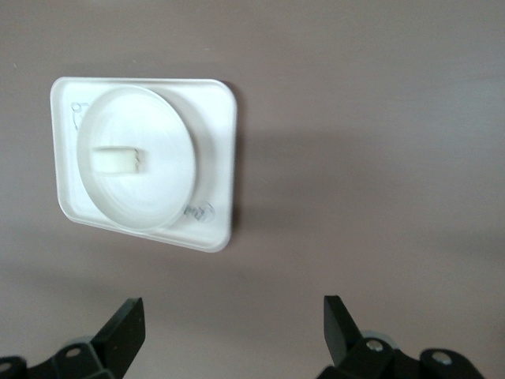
| fingertip offset to the plate at pixel (130,124) | 16 cm left / 12 cm up / 29 cm forward |
